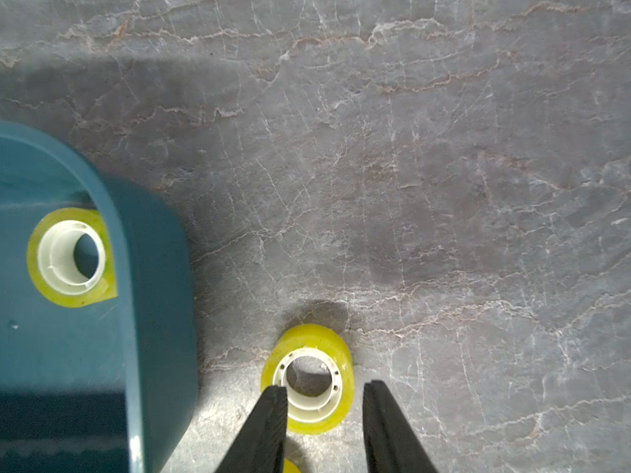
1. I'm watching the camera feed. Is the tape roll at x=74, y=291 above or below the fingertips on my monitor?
In the photo, the tape roll at x=74, y=291 is above the fingertips.
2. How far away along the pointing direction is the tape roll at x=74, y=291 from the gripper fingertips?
5.8 centimeters from the fingertips.
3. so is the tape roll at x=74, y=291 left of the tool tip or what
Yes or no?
Yes.
